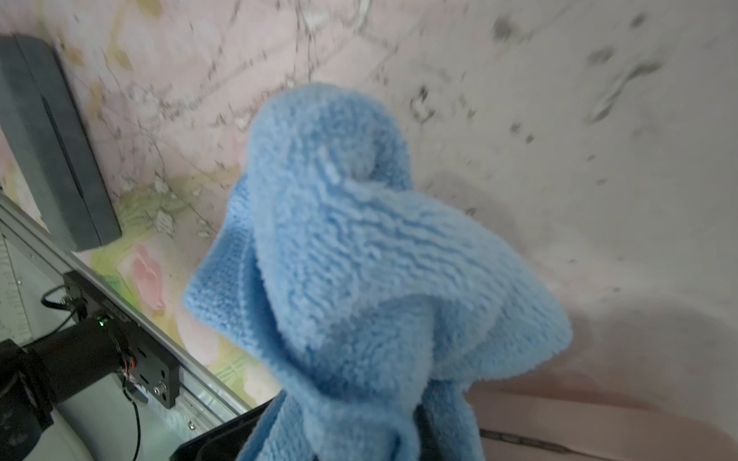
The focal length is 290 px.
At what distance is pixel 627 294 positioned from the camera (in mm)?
108

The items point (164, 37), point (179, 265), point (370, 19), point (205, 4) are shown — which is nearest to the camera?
point (370, 19)

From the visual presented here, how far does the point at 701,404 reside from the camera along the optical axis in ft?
0.352

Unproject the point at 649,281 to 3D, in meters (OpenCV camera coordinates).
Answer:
(0.104, 0.018, 0.104)

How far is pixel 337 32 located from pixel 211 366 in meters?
0.273

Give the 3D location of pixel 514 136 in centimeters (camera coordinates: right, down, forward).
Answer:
(5.7, -3.4, 11.1)

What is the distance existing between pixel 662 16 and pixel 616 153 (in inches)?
1.49

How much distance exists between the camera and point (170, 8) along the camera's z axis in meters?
0.169

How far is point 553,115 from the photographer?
0.104 meters

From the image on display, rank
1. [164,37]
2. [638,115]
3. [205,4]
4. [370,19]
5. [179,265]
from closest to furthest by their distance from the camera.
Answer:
[638,115] < [370,19] < [205,4] < [164,37] < [179,265]

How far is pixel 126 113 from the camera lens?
0.707 feet

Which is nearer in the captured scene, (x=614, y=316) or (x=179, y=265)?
(x=614, y=316)

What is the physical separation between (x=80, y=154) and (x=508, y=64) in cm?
32.3

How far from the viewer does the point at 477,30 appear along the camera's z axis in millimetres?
107

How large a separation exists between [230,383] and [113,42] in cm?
26.1

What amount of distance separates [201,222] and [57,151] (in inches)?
5.36

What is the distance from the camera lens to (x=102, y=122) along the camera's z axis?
233mm

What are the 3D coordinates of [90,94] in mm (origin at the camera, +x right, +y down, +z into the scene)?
(-221, -101, 230)

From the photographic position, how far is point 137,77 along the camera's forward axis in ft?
0.652

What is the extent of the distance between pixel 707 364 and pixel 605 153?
0.083 metres

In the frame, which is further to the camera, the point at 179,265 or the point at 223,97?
the point at 179,265

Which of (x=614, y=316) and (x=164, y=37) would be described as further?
(x=164, y=37)

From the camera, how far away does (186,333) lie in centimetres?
26.7
